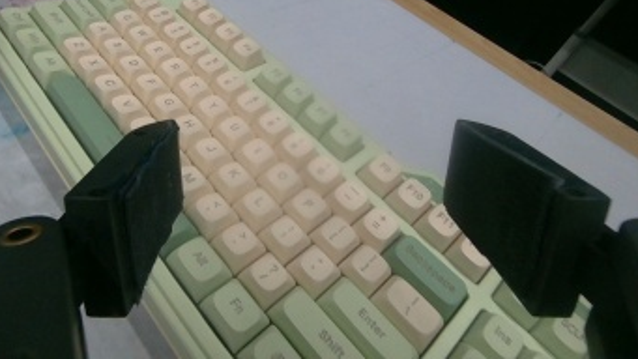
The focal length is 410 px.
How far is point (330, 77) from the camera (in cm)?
32.1
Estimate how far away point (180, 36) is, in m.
0.254
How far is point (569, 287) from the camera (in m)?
0.072
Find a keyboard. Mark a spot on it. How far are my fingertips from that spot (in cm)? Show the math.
Where the fingertips would meet: at (313, 166), depth ≈ 11.2 cm
Keyboard: at (319, 264), depth ≈ 17.0 cm
Ahead = object depth - fingertip depth = 17.0 - 11.2 = 5.8 cm
Right of the fingertips ≈ 0.7 cm
Down from the fingertips ≈ 4.6 cm
Distance = √(ahead² + right² + down²) = √(5.8² + 0.7² + 4.6²) = 7.4 cm
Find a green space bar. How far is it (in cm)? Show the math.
Location: (94, 129)
Edges: (68, 122), (97, 101)
Apparent size = √((97 - 68)² + (122 - 101)²) = 36 px
Real size ≈ 1.7 cm
Depth = focal length · real size / apparent size = 410 · 1.7 / 36 = 19.4 cm
